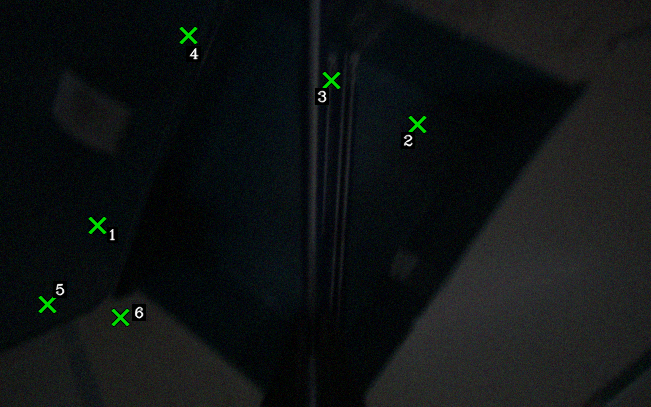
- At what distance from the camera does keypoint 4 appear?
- It's roughly 9.1 centimeters from the lens.
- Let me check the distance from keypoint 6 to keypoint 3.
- Looks like 40.0 centimeters.
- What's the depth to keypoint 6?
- Approximately 31.6 centimeters.
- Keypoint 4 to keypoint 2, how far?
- Roughly 13.5 centimeters in a straight line.
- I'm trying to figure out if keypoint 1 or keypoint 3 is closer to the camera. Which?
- Keypoint 1 is closer.
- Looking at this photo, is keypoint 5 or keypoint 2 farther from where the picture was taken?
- Looks like keypoint 2.
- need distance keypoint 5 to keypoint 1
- Close to 3.8 centimeters.
